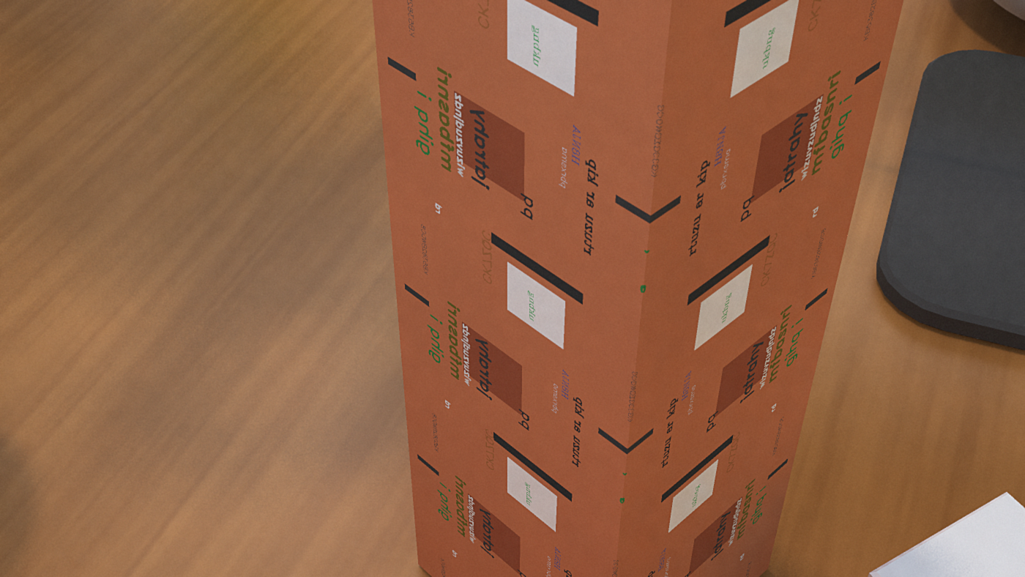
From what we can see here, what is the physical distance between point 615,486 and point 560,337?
3.4cm

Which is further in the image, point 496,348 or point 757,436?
point 757,436

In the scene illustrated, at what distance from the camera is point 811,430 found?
0.389 metres

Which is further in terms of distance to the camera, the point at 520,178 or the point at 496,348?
the point at 496,348

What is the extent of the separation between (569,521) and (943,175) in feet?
0.849

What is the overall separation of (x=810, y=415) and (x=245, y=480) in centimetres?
17.3

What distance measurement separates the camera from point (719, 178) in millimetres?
214

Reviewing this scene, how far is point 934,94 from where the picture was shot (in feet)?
1.658

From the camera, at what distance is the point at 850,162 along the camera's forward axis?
0.822 feet

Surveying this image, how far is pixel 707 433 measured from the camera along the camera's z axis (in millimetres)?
269

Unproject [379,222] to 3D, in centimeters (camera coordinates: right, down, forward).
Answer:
(-4.8, -2.4, 46.2)

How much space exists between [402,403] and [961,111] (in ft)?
0.839

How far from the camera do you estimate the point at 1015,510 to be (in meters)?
0.310

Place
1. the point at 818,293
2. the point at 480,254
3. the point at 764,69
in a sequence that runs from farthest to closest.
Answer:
the point at 818,293, the point at 480,254, the point at 764,69

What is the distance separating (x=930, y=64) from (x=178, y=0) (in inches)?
13.04

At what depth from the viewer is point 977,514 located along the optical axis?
0.309 metres

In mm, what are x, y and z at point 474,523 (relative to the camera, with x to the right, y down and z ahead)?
(-9, 58, 311)

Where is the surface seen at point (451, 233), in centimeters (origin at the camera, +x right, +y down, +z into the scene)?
(-1.2, -1.1, 25.2)

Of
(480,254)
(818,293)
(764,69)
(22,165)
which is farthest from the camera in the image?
(22,165)

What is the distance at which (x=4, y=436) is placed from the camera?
38.7 cm

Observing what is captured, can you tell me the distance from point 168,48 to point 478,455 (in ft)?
1.065

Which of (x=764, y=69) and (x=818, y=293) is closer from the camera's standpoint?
(x=764, y=69)

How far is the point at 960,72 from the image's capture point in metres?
0.517
